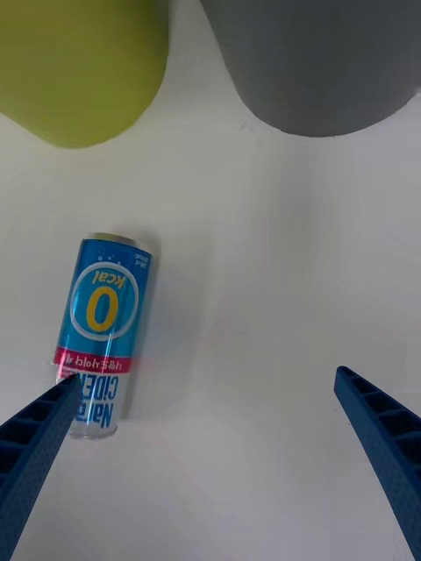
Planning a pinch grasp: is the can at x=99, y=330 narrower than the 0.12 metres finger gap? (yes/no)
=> yes
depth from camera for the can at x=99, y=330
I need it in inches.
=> I'd estimate 8.8 inches.
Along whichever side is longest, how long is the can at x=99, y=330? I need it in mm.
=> 131 millimetres or so.
